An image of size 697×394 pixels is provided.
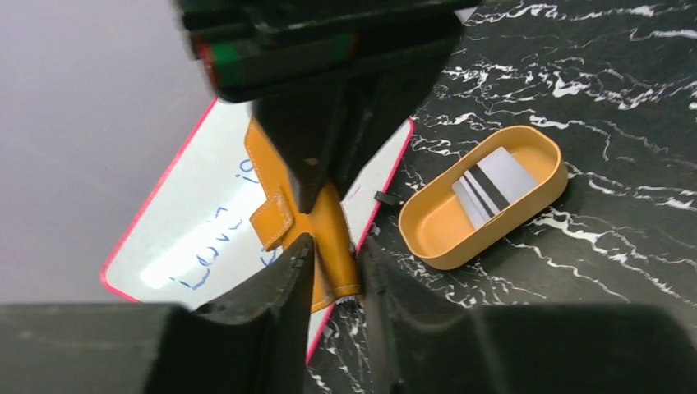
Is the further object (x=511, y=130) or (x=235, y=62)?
(x=511, y=130)

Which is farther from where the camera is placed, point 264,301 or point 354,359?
point 354,359

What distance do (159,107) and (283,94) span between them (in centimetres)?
55.9

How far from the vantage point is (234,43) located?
0.062 m

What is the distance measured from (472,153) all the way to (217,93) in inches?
16.02

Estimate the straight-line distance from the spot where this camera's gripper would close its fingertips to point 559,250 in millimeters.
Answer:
293

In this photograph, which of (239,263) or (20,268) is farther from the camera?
(20,268)

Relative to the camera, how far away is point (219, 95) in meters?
0.068

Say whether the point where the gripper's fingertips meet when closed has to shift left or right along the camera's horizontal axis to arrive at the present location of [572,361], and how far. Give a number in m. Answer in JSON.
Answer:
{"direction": "right", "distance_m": 0.022}

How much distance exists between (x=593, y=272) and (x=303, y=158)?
326 millimetres

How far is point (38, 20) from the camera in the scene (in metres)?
0.459

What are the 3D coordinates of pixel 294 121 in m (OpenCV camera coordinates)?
(-0.012, -0.020, 0.088)

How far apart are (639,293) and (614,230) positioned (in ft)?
0.200

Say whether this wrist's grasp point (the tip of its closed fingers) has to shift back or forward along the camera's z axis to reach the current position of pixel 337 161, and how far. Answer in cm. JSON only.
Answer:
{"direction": "back", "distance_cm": 2.9}

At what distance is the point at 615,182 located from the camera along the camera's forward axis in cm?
34.5

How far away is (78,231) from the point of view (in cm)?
57.0

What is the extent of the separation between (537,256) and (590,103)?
0.199m

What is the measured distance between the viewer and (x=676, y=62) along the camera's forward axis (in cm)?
36.8

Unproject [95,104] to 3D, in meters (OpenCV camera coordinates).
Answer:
(-0.362, -0.141, 0.516)

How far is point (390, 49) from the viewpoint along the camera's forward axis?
78 mm

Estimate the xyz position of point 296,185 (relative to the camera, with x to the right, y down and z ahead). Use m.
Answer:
(-0.016, -0.005, 0.126)

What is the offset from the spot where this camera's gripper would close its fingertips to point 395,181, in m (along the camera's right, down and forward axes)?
(0.087, -0.047, 0.410)

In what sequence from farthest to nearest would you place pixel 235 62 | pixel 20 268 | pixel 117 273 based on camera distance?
pixel 20 268 → pixel 117 273 → pixel 235 62

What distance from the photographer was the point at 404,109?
10.5 centimetres

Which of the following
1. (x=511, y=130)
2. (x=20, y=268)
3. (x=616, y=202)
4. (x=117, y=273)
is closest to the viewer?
(x=616, y=202)

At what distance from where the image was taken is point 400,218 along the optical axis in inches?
17.62

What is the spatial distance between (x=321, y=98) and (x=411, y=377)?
0.201 feet
